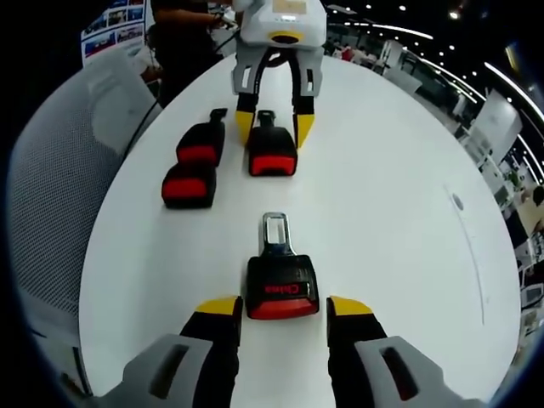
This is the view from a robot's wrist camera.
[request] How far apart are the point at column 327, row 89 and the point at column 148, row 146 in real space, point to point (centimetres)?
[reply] 47.9 centimetres
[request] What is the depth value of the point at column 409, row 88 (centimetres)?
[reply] 85.6 centimetres
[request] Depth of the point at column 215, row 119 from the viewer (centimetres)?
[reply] 25.7 centimetres
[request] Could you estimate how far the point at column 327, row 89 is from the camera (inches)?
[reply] 16.8 inches
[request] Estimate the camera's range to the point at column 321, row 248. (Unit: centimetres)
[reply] 16.9 centimetres
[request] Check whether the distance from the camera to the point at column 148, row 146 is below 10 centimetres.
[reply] No
